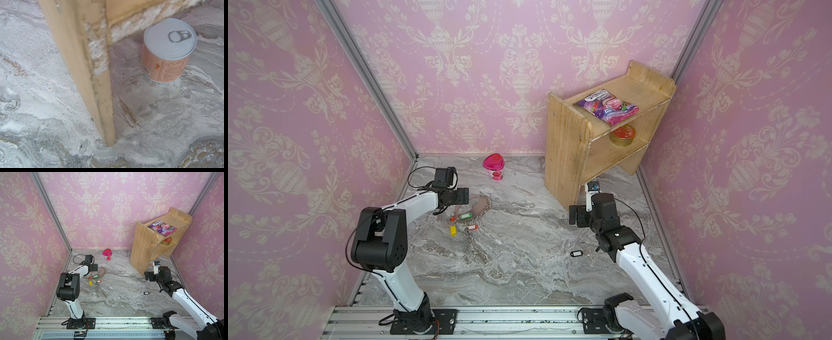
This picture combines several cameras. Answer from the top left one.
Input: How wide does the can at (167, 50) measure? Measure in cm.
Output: 7.1 cm
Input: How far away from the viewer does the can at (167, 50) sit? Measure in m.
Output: 0.265 m
